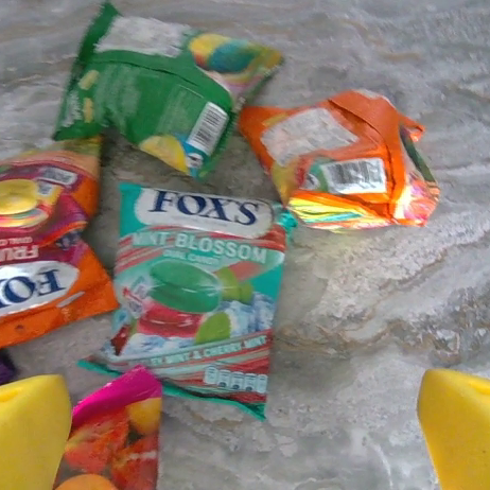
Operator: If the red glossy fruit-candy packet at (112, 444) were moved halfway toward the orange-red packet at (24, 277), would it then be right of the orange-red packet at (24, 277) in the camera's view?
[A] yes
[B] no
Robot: A
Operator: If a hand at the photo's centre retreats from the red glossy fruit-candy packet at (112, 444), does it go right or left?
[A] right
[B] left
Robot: A
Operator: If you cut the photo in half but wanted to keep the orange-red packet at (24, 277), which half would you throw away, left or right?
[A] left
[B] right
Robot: B
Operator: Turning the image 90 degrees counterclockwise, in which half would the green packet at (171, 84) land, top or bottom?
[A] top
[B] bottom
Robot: B
